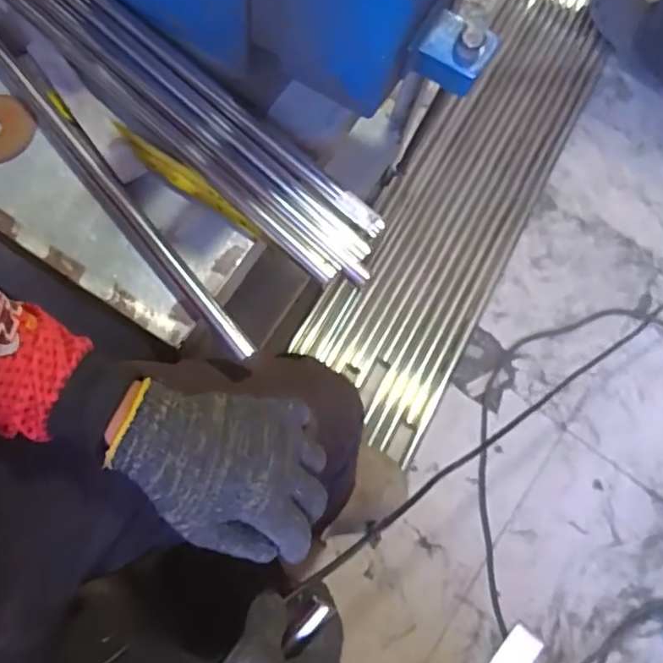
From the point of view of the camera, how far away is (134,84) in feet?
1.742

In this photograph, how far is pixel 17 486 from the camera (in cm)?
43.8

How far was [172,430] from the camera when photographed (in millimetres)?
415

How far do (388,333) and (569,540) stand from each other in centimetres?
39.8

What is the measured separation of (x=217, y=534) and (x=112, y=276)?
216mm

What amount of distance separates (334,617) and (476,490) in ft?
1.805

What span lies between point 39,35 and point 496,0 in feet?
3.491

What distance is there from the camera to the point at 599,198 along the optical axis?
1.167 m

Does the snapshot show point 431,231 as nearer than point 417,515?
No

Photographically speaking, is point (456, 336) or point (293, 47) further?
point (456, 336)

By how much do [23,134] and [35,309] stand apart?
196 millimetres

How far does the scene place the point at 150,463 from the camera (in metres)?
0.407

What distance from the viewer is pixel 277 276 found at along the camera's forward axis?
91.4 centimetres

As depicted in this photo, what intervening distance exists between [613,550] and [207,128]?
33.72 inches

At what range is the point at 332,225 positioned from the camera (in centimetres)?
51.0

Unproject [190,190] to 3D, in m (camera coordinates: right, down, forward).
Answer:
(-0.122, -0.122, 0.522)

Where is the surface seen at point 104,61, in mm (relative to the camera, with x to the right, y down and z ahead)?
(-207, -246, 532)

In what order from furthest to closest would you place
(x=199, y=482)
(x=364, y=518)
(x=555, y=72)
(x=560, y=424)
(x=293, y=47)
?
(x=555, y=72)
(x=560, y=424)
(x=364, y=518)
(x=293, y=47)
(x=199, y=482)

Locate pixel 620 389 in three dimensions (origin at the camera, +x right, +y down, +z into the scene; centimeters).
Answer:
(46.3, 8.9, 107.2)

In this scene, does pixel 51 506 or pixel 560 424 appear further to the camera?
pixel 560 424

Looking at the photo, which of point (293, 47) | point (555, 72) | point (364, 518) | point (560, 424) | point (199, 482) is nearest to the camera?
point (199, 482)

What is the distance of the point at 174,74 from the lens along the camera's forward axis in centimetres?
53.2

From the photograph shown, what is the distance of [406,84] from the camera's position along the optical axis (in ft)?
3.106
